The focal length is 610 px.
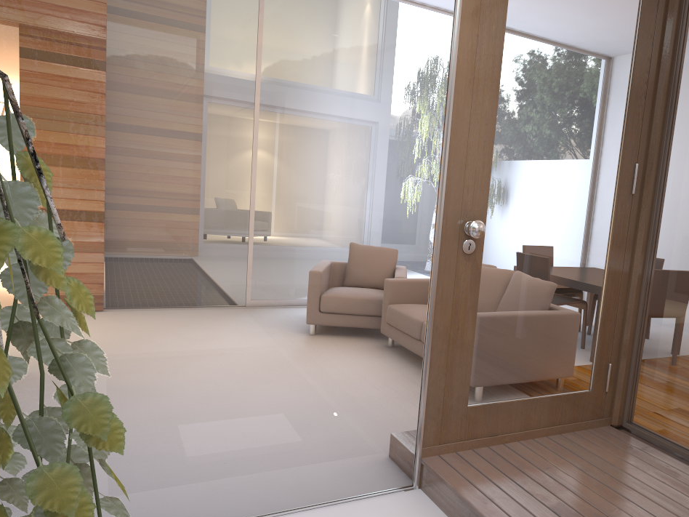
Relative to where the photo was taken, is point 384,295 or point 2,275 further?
point 384,295

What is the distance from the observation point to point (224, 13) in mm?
2119

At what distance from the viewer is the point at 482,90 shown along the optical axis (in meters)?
2.41

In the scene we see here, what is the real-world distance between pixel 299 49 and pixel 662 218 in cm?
179

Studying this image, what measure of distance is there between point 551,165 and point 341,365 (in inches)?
48.0

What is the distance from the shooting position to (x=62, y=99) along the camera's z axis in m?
2.03

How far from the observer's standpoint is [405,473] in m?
2.53

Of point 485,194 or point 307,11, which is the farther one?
point 485,194

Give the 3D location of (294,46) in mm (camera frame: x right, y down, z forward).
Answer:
(-160, -699, 2193)

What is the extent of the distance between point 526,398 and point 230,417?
4.19ft

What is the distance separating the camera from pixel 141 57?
2.07 metres

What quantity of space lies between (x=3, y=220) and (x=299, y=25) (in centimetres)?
206

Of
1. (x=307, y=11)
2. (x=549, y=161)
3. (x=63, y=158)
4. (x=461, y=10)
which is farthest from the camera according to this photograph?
(x=549, y=161)

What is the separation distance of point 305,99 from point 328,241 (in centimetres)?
49

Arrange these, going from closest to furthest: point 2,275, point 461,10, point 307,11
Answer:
point 2,275
point 307,11
point 461,10

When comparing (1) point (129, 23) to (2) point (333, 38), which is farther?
(2) point (333, 38)

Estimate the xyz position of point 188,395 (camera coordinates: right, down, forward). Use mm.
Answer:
(-489, 460, 2231)

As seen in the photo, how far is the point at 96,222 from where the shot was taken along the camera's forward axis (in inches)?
82.2

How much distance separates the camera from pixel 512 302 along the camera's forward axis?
8.53ft

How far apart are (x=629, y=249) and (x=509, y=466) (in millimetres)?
1194

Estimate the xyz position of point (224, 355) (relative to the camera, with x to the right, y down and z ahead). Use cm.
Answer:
(-38, 33, 225)

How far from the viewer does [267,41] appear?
7.10 ft

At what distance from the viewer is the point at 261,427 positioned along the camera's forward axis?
91.3 inches
